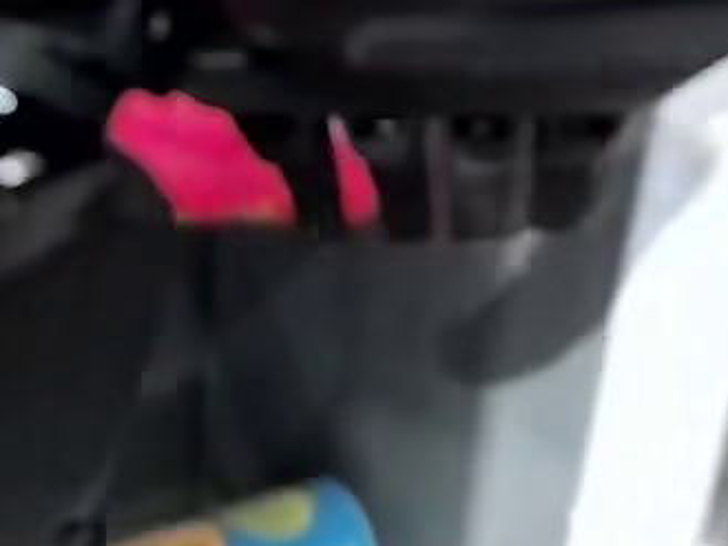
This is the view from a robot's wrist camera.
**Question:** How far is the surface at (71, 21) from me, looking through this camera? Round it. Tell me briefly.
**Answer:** Close to 6 centimeters.

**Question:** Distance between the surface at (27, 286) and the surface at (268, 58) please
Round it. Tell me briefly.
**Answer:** About 3 centimeters, straight-line.

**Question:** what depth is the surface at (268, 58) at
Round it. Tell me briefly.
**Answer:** 7 centimeters.

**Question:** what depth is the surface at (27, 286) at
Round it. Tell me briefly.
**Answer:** Around 7 centimeters.

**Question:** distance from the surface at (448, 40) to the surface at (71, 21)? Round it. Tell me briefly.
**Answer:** Looks like 3 centimeters.

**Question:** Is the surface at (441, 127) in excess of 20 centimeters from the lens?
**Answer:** Nope

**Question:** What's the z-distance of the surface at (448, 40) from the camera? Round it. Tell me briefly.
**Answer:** 6 centimeters or so.

